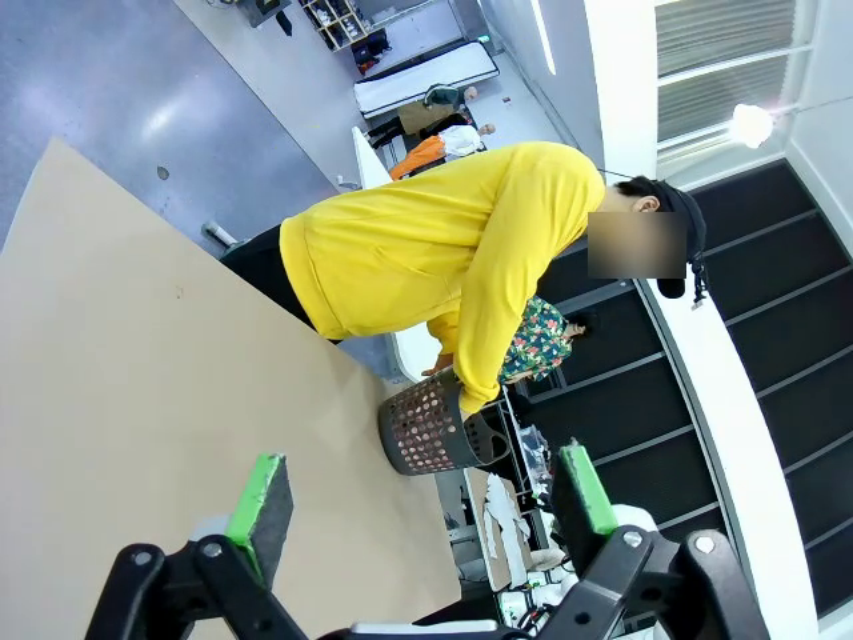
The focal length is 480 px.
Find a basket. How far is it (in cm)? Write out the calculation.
Position in the image: (427, 426)
Edges: (417, 384), (456, 468)
Apparent size = √((456 − 417)² + (468 − 384)²) = 93 px
Real size ≈ 20.9 cm
Depth = focal length × real size ÷ apparent size = 480 × 20.9 ÷ 93 = 107.9 cm
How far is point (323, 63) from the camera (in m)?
4.880
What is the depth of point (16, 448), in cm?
29.5
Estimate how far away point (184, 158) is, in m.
2.098
